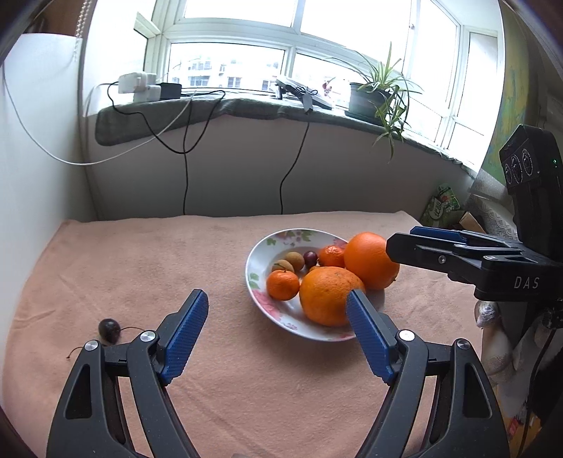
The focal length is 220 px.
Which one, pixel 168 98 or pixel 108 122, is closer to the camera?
pixel 108 122

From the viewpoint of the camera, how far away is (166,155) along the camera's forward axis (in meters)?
0.391

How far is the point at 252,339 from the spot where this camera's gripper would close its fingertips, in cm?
10.9

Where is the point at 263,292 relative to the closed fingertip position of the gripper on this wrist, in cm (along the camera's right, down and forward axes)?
(-1.5, 2.8, 10.1)

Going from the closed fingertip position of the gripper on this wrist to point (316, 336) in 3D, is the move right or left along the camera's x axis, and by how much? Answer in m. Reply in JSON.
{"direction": "right", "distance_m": 0.038}

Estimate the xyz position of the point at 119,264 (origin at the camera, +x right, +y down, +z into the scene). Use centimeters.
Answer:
(-22.1, 4.1, 24.2)

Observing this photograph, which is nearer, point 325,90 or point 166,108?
point 166,108

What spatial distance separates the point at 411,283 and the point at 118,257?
457mm

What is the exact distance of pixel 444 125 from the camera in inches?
54.27

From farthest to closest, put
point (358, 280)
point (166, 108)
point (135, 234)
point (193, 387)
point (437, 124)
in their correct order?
1. point (437, 124)
2. point (166, 108)
3. point (135, 234)
4. point (358, 280)
5. point (193, 387)

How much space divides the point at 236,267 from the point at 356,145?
44.1 cm

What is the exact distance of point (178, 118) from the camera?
355 mm

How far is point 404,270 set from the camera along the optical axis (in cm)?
32.6

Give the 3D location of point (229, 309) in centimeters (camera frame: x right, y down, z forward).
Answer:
(-5.4, 8.5, 23.1)

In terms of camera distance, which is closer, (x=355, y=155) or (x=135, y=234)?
(x=135, y=234)

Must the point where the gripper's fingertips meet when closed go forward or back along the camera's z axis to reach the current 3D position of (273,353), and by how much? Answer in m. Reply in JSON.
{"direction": "forward", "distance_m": 0.064}

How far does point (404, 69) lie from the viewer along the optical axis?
1030 mm

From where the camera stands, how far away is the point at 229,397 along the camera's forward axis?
0.151 m

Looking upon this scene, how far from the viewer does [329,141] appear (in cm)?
48.1

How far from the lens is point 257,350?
196 millimetres

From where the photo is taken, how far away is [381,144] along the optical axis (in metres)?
0.525

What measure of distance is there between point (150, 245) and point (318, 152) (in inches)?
16.29

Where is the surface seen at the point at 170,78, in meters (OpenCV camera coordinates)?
(-0.572, -0.838, 0.827)

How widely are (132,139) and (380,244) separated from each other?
1.588 feet

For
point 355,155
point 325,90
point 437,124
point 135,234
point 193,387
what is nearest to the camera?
point 193,387

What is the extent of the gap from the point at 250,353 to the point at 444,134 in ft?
7.490

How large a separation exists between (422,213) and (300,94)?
697 millimetres
